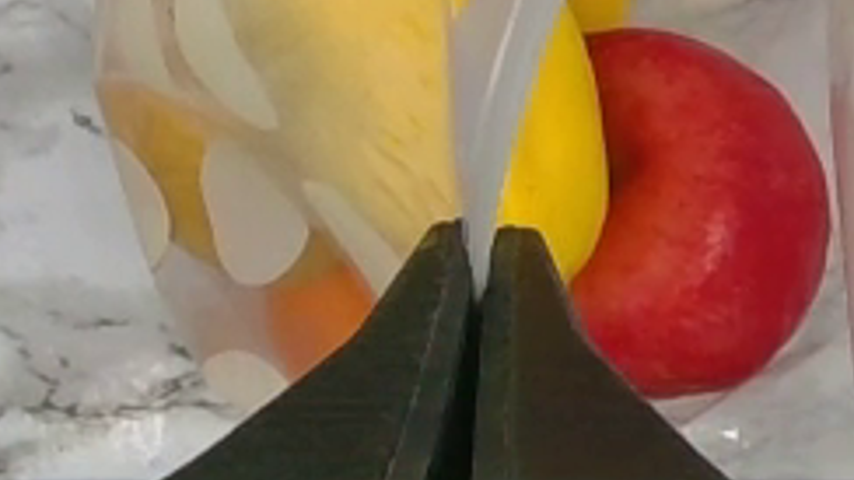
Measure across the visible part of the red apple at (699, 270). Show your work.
Real span ~ 6.6 cm
Endpoints: (692, 393), (712, 46)
Apparent span = sqrt((712 - 692)**2 + (393 - 46)**2) = 348 px
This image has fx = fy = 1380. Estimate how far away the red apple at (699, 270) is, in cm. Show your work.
Distance from the camera = focal length * real span / apparent span = 1380 * 6.6 / 348 = 26.2 cm
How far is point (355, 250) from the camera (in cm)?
21.7
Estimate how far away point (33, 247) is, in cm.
36.3
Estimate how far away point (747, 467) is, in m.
0.388
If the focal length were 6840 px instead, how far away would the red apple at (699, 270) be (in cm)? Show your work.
Distance from the camera = focal length * real span / apparent span = 6840 * 6.6 / 348 = 129.7 cm
